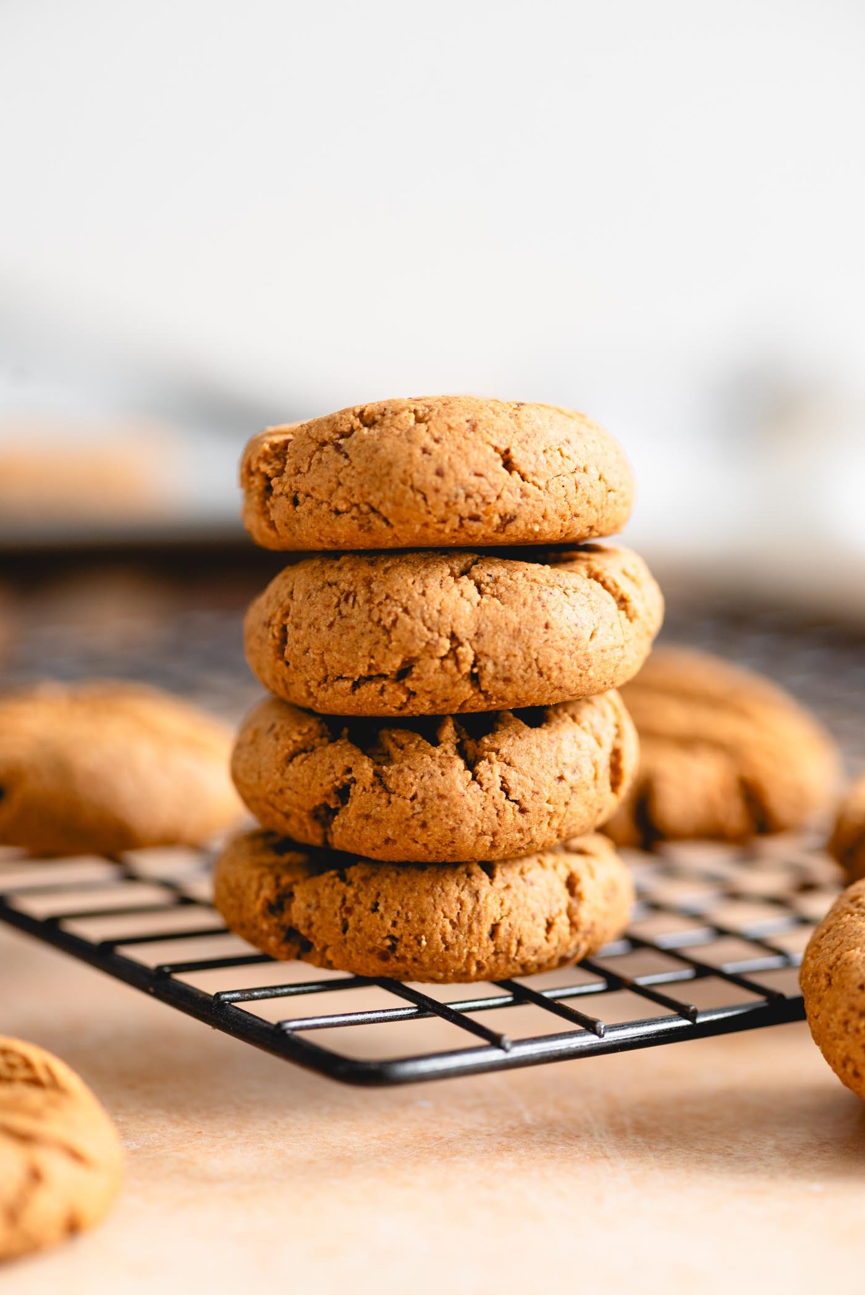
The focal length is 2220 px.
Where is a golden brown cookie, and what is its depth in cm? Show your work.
Location: (452, 630)
Opposite edges: (246, 641), (662, 614)
Span in the image = sqrt((662 - 246)^2 + (641 - 614)^2) = 417 px
True span ≈ 5.6 cm
Distance from the camera = focal length * true span / span in the image = 2220 * 5.6 / 417 = 29.8 cm
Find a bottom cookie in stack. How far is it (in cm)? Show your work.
Location: (425, 909)
Opposite edges: (215, 901), (627, 913)
Span in the image = sqrt((627 - 215)^2 + (913 - 901)^2) = 412 px
True span ≈ 5.8 cm
Distance from the camera = focal length * true span / span in the image = 2220 * 5.8 / 412 = 31.3 cm
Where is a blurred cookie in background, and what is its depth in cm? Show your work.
Location: (720, 755)
Opposite edges: (637, 732), (836, 781)
Span in the image = sqrt((836 - 637)^2 + (781 - 732)^2) = 205 px
True span ≈ 3.8 cm
Distance from the camera = focal length * true span / span in the image = 2220 * 3.8 / 205 = 41.2 cm
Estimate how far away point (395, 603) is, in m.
0.30
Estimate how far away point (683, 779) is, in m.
0.41
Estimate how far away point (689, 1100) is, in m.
0.30
